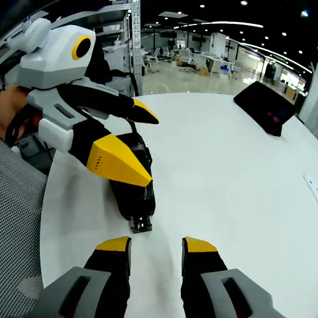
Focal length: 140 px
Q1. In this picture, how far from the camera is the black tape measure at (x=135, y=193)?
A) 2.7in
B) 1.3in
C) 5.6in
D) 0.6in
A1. C)

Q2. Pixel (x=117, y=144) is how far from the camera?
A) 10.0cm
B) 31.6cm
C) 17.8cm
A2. A)

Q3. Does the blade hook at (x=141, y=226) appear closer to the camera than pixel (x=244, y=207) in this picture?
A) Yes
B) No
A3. A)

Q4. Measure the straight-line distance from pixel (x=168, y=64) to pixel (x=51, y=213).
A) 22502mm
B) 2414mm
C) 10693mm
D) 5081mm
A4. D)

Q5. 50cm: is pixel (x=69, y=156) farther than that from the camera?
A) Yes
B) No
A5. B)

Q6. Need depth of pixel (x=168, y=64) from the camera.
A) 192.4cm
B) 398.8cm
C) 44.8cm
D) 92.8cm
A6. B)

